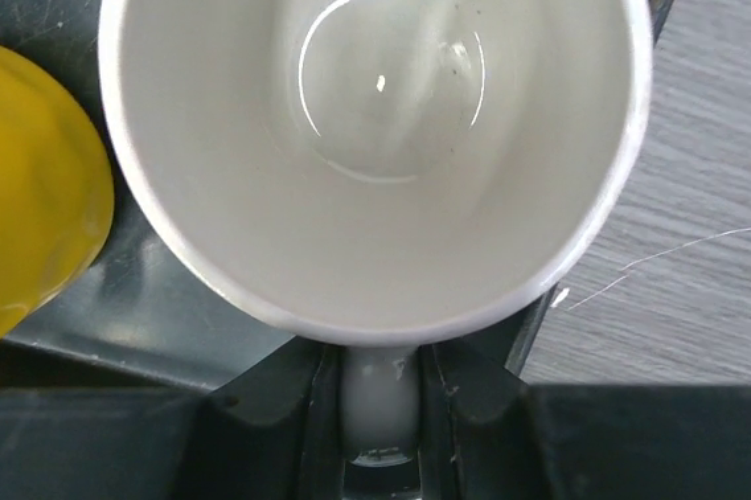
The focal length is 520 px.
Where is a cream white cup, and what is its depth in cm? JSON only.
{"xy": [377, 122], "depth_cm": 15.5}
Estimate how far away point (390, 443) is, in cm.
10.3
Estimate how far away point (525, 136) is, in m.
0.118
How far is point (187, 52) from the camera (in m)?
0.095
